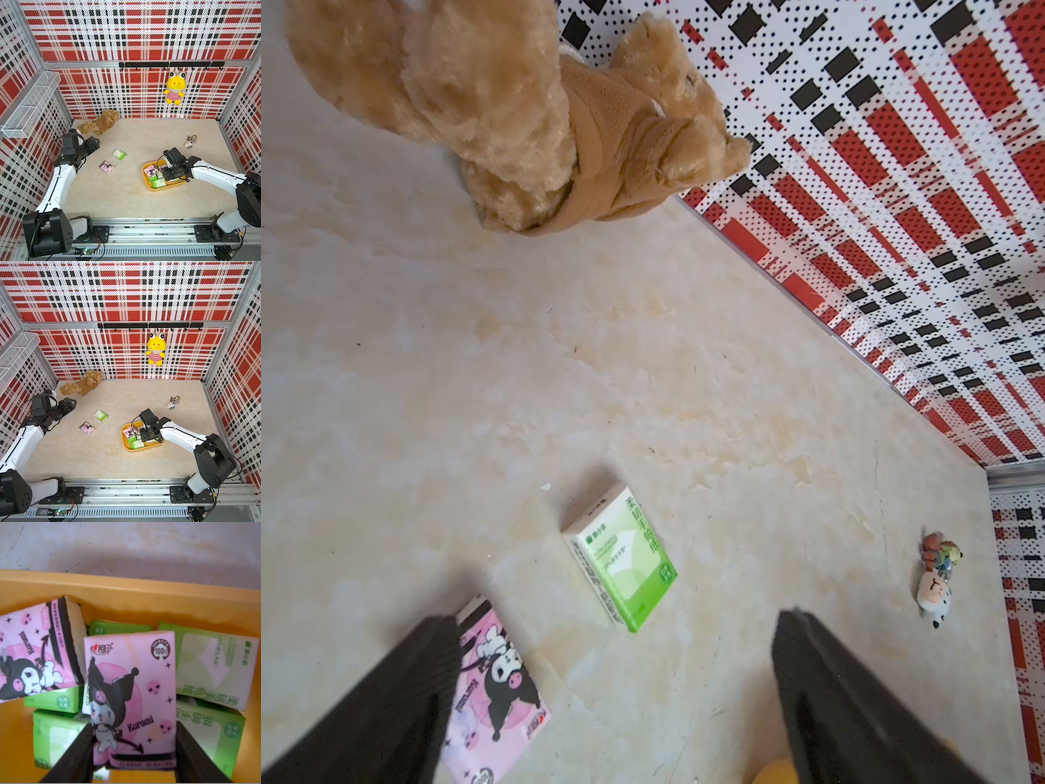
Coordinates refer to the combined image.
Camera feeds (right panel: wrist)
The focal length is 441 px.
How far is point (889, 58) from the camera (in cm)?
36.4
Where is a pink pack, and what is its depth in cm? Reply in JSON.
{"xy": [498, 686], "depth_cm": 23.1}
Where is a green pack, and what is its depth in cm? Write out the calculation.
Location: (621, 553)
Endpoints: (592, 505), (653, 609)
Size in pixels = √((653 - 592)² + (609 - 505)²) = 121 px
True size ≈ 7.6 cm
Distance from the camera = focal length · true size / size in pixels = 441 · 7.6 / 121 = 27.7 cm
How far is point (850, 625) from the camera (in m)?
0.456
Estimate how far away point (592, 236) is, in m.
0.390
